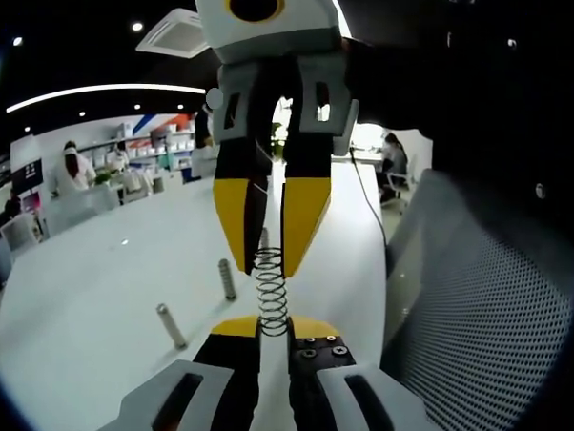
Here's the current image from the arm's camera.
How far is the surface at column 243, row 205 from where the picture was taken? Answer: 3.7 inches.
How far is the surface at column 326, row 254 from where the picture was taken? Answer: 13.4 inches.
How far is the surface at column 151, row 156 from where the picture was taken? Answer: 141.9 inches.
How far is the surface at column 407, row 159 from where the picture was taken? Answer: 134.5 inches.
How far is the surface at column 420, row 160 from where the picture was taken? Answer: 130.6 inches.
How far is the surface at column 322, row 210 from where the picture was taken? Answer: 3.4 inches.
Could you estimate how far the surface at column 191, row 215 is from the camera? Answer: Roughly 23.7 inches.
